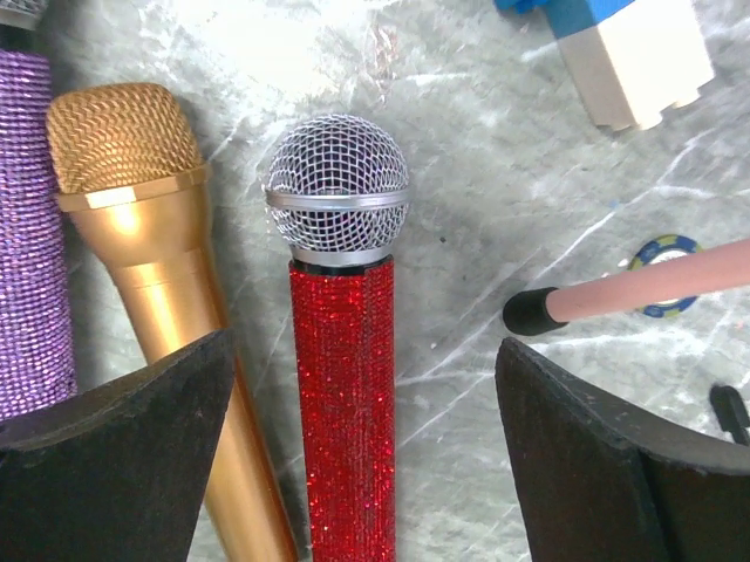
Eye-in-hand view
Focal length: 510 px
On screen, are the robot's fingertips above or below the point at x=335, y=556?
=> In the camera image, the robot's fingertips are above the point at x=335, y=556.
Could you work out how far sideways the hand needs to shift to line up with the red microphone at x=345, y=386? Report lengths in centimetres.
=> It's 0.9 centimetres left.
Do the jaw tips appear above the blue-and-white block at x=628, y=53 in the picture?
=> No.
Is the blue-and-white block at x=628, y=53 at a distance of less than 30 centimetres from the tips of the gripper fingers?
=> yes
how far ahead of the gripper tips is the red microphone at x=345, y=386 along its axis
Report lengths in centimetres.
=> Around 0.8 centimetres forward.
